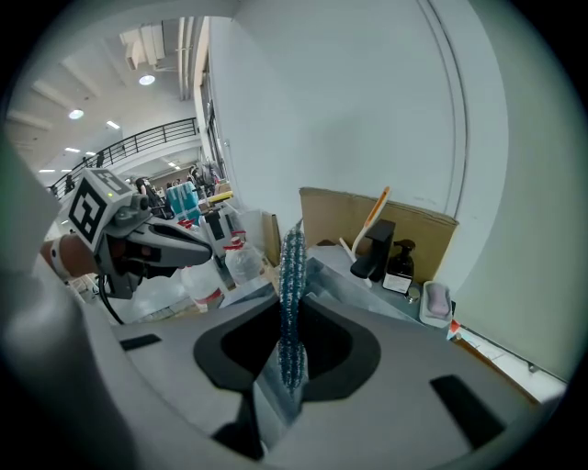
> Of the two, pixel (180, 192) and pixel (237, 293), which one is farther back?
pixel (180, 192)
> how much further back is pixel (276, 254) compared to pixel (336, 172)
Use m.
0.74
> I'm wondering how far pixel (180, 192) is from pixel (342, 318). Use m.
2.50
